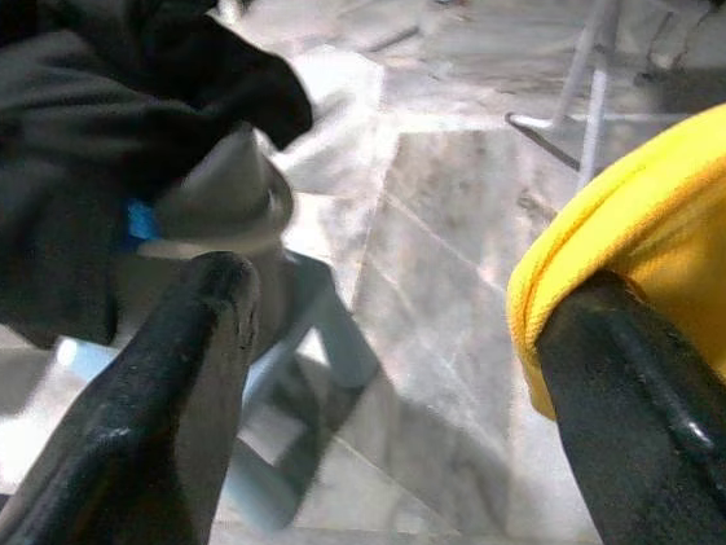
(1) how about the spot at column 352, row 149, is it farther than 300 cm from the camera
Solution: No.
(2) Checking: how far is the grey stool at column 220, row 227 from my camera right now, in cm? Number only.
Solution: 45.0
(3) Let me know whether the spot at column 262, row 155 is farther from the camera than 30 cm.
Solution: Yes.
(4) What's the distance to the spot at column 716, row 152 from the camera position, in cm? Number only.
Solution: 7.5
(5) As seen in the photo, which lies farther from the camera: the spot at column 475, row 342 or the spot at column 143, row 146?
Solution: spot at column 475, row 342
